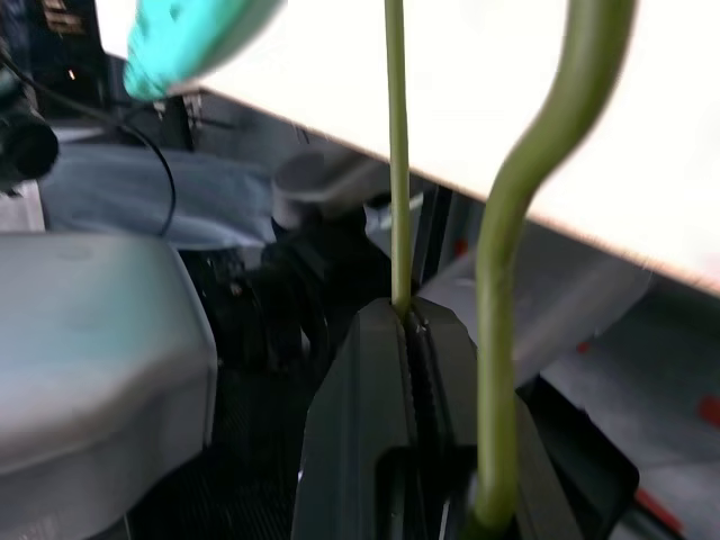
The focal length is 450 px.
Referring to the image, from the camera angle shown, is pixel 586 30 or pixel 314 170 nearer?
pixel 586 30

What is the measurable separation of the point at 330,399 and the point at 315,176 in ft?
1.314

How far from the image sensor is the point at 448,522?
0.061 m

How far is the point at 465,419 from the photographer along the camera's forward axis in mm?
61

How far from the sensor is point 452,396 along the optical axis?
6.4 cm

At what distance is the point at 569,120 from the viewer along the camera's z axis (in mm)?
48

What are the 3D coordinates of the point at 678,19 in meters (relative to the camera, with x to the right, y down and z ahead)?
(0.059, -0.045, 0.080)

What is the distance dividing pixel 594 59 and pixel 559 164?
0.011 meters

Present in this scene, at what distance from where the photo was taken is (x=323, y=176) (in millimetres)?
450

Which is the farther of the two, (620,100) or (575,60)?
(620,100)

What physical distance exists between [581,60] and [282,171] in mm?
427

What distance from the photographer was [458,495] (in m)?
0.061

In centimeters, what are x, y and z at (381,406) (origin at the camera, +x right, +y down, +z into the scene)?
(0.3, 1.9, 6.1)

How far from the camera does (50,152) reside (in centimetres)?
44.6

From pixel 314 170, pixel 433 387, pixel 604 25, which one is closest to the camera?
pixel 604 25

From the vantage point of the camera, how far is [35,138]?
427 millimetres
